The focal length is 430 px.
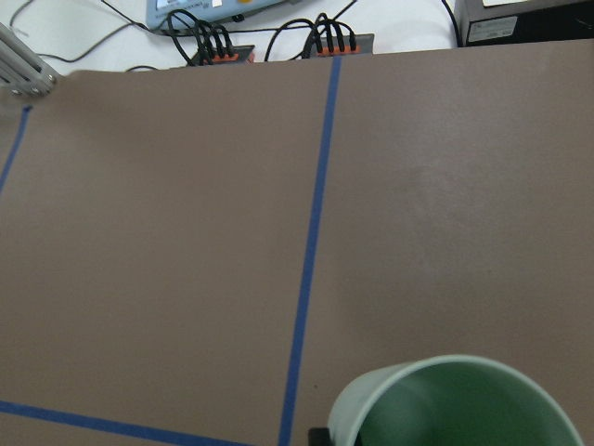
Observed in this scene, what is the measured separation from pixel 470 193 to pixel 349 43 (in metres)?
0.278

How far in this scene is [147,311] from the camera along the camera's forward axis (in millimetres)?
440

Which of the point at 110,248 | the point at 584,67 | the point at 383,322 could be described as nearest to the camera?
the point at 383,322

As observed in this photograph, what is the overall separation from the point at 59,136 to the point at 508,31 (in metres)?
0.574

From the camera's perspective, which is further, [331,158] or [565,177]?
[331,158]

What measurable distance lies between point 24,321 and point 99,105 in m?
0.282

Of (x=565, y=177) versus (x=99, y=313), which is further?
(x=99, y=313)

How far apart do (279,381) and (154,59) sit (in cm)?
58.2

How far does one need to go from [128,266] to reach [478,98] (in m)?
0.404

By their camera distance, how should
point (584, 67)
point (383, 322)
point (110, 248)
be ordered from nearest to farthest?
point (383, 322) < point (584, 67) < point (110, 248)

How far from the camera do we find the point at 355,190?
42.7 cm

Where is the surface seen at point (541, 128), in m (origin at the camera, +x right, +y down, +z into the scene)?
(0.228, -0.087, 0.399)

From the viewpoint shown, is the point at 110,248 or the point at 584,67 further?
the point at 110,248

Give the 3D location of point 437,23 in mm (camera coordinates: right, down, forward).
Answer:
(194, -273, 590)

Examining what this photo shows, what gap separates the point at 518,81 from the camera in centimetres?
42.2

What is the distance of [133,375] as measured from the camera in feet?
1.373

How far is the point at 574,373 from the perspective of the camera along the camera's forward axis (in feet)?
1.064

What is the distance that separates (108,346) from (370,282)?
0.274 metres

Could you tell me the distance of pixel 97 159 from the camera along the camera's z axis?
53.2 cm

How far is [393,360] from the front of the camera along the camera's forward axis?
1.188ft

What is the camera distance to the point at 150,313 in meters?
0.438

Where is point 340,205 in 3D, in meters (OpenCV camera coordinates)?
(0.043, -0.015, 0.425)

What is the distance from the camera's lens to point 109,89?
57.0cm
